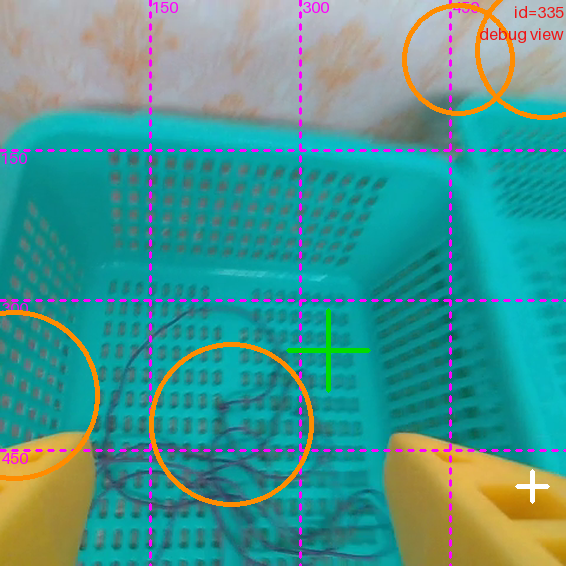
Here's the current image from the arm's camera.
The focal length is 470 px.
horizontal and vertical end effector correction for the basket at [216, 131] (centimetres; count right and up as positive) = [-1.3, 3.6]
